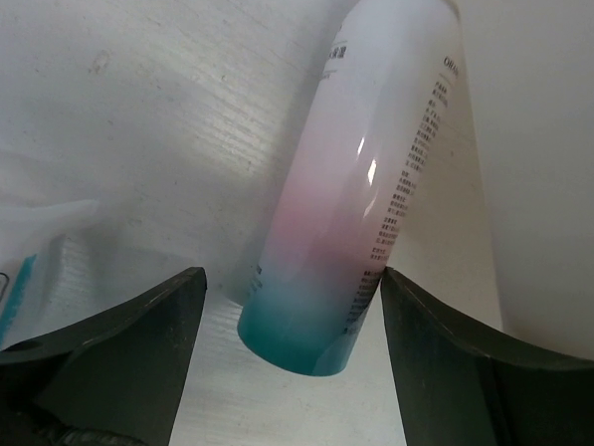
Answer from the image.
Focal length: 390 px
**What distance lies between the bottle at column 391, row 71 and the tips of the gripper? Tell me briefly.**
Measured from the fingertips, the bottle at column 391, row 71 is 8.0 cm away.

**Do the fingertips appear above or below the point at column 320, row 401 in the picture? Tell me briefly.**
In the picture, the fingertips are above the point at column 320, row 401.

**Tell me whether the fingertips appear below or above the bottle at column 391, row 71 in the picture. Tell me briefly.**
In the picture, the fingertips are below the bottle at column 391, row 71.

